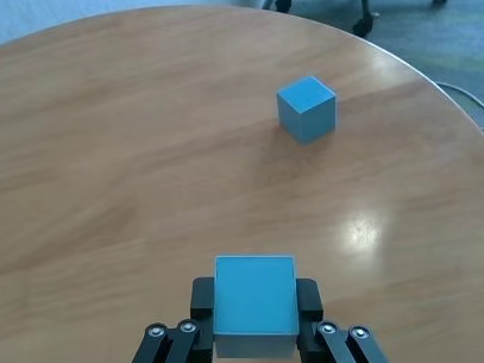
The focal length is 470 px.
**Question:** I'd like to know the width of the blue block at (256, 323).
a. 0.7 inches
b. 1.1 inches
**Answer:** b

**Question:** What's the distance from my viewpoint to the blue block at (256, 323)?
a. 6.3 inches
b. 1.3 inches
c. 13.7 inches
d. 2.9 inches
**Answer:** a

